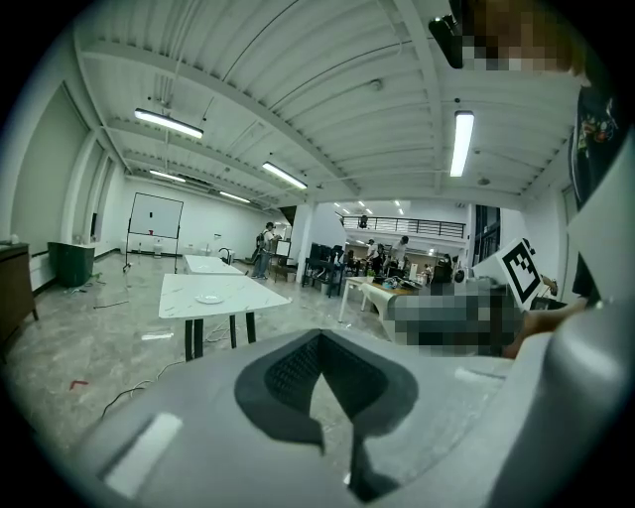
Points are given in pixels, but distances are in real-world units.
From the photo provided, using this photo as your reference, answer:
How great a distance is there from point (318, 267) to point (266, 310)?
3.613 m

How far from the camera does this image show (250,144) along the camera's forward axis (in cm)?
239.7

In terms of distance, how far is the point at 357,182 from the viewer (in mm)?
3410

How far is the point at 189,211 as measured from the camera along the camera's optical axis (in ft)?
14.145

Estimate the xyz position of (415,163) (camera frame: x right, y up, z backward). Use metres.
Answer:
(1.723, 1.610, -2.150)

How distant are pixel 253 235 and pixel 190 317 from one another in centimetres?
588.3

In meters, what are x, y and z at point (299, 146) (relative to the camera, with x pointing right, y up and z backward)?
(-0.307, 1.725, -2.094)

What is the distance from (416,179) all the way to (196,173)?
19.692 feet

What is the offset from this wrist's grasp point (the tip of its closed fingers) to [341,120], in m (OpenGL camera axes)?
(0.317, 1.892, -1.541)

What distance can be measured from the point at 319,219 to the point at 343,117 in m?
3.638

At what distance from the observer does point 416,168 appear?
227.4cm

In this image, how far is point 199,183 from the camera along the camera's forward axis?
420.4 cm

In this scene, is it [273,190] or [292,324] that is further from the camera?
[273,190]

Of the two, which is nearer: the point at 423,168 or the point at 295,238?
the point at 423,168

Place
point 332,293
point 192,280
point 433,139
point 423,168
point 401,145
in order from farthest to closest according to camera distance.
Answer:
point 332,293 > point 423,168 > point 401,145 > point 433,139 > point 192,280

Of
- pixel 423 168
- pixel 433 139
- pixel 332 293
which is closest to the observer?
pixel 433 139

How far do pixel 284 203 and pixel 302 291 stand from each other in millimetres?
3396

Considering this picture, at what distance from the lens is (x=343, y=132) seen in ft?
6.172

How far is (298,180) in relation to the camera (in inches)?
126.23

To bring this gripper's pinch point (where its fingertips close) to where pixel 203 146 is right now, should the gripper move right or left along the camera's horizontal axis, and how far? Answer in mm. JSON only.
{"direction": "left", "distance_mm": 2517}

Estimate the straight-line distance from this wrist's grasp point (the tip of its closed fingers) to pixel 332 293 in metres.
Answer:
3.951

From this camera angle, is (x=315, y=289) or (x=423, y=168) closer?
(x=423, y=168)

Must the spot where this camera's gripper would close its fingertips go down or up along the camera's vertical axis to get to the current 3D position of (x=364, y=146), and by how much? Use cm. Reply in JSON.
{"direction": "up", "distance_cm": 182.6}

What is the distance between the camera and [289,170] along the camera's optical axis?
3345mm

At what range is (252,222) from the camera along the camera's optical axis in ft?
18.715

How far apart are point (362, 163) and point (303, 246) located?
290.9cm

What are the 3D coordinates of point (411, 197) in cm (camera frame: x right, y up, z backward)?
(210.9, 126.4, -296.5)
